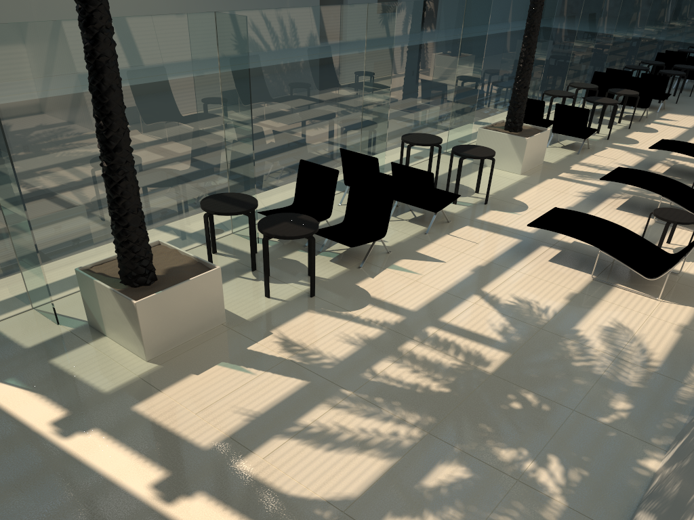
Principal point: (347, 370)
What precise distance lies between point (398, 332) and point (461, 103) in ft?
22.9

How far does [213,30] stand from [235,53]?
1.21 feet

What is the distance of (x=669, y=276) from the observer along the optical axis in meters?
7.63

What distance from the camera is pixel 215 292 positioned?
19.7ft

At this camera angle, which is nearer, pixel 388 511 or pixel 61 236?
pixel 388 511

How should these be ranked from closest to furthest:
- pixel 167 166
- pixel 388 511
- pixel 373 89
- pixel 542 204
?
1. pixel 388 511
2. pixel 167 166
3. pixel 373 89
4. pixel 542 204

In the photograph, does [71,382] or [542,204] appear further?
[542,204]

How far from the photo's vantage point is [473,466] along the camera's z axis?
4677 mm

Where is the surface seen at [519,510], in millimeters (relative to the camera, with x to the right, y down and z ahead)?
(1263, 1034, 4327)

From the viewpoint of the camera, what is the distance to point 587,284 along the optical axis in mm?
7363

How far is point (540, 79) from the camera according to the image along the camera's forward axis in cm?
1281

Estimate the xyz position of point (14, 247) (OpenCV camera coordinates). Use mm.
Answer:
(-3342, -1231, 5940)

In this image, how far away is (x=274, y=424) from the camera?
16.4 ft

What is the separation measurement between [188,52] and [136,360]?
3592 millimetres

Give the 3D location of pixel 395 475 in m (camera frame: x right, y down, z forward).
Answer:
(0.37, 0.82, 4.57)

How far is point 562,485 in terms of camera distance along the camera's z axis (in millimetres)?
4546

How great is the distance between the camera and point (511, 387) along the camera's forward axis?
555cm

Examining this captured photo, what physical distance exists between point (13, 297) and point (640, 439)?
6223 millimetres

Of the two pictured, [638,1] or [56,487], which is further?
[638,1]

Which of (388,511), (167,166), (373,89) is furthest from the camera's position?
(373,89)

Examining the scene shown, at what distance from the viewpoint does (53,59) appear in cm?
555

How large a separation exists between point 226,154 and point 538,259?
4.32m

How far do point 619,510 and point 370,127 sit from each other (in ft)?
23.6
